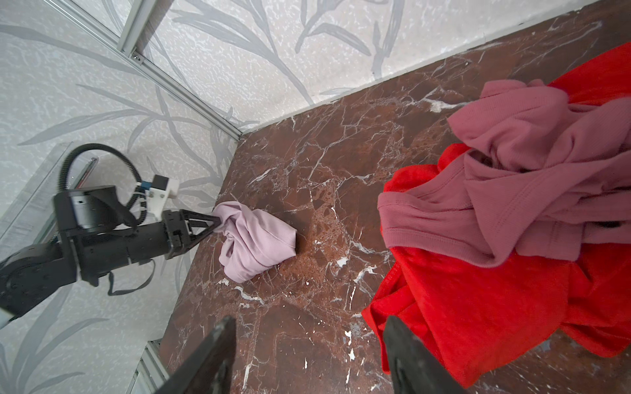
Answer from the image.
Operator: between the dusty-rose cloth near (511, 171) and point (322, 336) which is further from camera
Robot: point (322, 336)
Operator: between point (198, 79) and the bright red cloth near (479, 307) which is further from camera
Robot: point (198, 79)
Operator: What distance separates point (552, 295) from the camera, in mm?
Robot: Estimated at 184 mm.
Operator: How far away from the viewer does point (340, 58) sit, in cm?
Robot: Looks like 50.4 cm.
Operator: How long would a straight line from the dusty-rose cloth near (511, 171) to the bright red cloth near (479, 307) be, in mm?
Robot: I'd say 119 mm.
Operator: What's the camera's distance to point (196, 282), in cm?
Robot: Point (196, 282) sits about 65.0 cm away.
